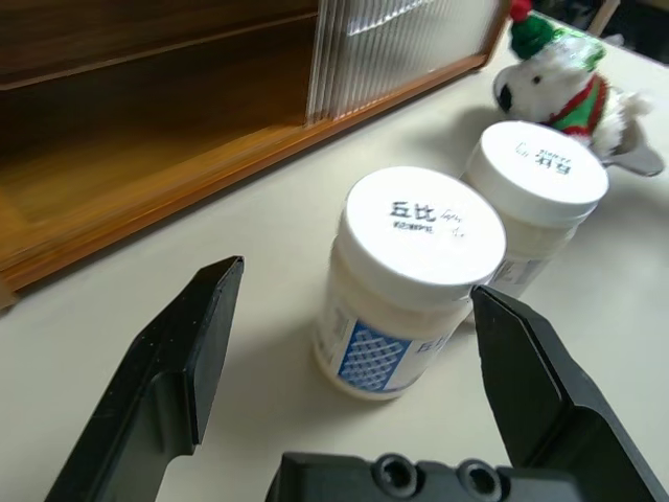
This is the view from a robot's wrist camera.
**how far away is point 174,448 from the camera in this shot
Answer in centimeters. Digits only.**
7.4

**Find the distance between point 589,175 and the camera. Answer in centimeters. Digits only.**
16.2

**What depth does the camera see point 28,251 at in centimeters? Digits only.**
18.0

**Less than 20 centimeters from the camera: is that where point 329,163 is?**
No.

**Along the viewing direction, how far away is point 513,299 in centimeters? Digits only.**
9.9

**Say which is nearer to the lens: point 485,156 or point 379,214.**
point 379,214

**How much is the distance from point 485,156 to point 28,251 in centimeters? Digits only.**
19.9

